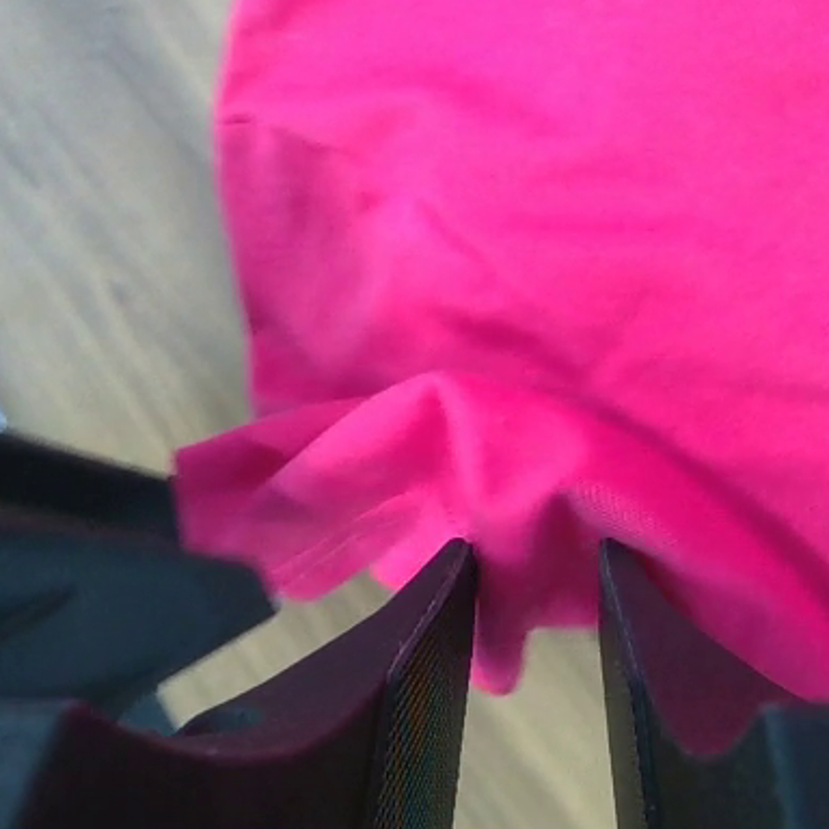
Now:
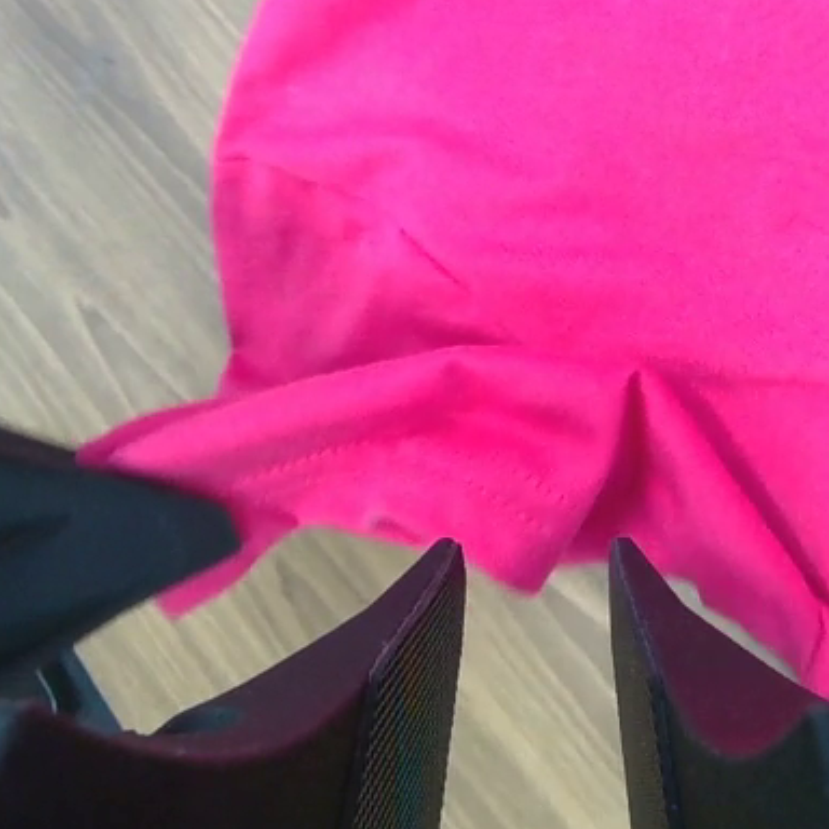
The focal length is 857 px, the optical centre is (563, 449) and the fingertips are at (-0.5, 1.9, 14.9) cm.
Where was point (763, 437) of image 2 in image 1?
out of view
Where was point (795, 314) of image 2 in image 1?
out of view
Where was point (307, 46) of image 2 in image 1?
out of view
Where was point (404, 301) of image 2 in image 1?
[427, 286]
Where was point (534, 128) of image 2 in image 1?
[567, 72]
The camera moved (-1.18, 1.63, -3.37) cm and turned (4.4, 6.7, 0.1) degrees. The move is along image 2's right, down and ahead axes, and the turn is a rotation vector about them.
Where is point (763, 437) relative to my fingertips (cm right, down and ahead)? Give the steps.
In image 1: out of view, so can't triangulate
Depth by eye ≈ 18.5 cm
Right of the camera = (x - centre x) × depth / focal length = (763 - 563) × 18.5 / 857 = 4.3 cm
Down from the camera = (y - centre y) × depth / focal length = (437 - 449) × 18.5 / 857 = -0.3 cm
From the fingertips = (right, down, depth) - fingertips = (4.3, -0.3, 18.5) - (-0.5, 1.9, 14.9) = (4.8, -2.2, 3.6) cm
Between the fingers? no
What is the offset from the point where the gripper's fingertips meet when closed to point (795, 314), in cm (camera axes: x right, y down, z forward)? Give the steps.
In image 1: out of view, so can't triangulate
Depth by eye ≈ 17.8 cm
Right of the camera = (x - centre x) × depth / focal length = (795 - 563) × 17.8 / 857 = 4.8 cm
Down from the camera = (y - centre y) × depth / focal length = (314 - 449) × 17.8 / 857 = -2.8 cm
From the fingertips = (right, down, depth) - fingertips = (4.8, -2.8, 17.8) - (-0.5, 1.9, 14.9) = (5.3, -4.7, 2.9) cm
Between the fingers? no
